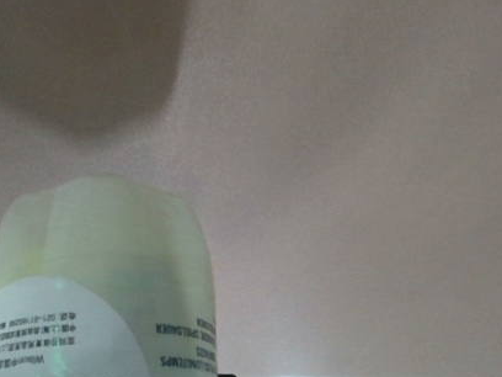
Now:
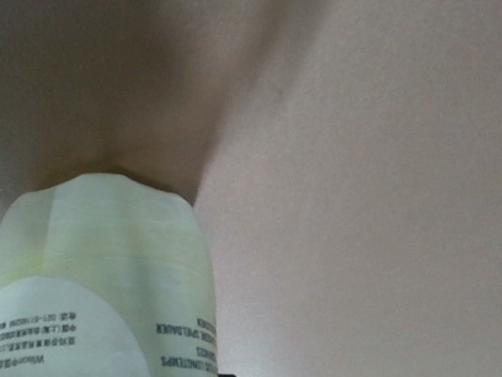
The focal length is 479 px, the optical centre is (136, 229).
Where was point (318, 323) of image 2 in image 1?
[325, 253]
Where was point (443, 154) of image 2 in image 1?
[408, 35]
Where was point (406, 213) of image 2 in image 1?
[386, 109]
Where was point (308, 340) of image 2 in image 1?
[320, 276]
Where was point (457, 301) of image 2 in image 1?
[465, 225]
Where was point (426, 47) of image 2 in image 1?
out of view
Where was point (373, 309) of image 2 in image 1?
[379, 235]
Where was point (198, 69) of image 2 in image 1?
out of view
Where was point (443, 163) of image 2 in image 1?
[410, 46]
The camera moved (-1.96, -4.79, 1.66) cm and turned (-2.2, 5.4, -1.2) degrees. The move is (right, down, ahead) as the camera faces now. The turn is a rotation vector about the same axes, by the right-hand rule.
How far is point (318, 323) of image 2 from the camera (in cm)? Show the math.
Same point in image 1: (325, 253)
Lens distortion: small
Corrected for the turn = (325, 253) rotated by (2.2, -5.4, 1.2) degrees = (274, 237)
Parallax in y = 237 - 323 = -86 px
Pixels from centre = 237 - 229 = 8 px
Depth = (focal length * move down - pixels from centre * move ahead) / parallax = (479 * (-4.79) - 8 * 1.66) / (-86) = (-2294.41 - 13.28) / (-86) = -2307.69 / (-86) = 26.8 cm
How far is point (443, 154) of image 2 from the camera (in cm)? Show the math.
Same point in image 1: (408, 35)
Lens distortion: small
Corrected for the turn = (408, 35) rotated by (2.2, -5.4, 1.2) degrees = (359, 28)
Parallax in y = 28 - 154 = -126 px
Pixels from centre = 28 - 229 = -201 px
Depth = (focal length * move down - pixels from centre * move ahead) / parallax = (479 * (-4.79) - (-201) * 1.66) / (-126) = (-2294.41 - (-333.66)) / (-126) = -1960.75 / (-126) = 15.6 cm
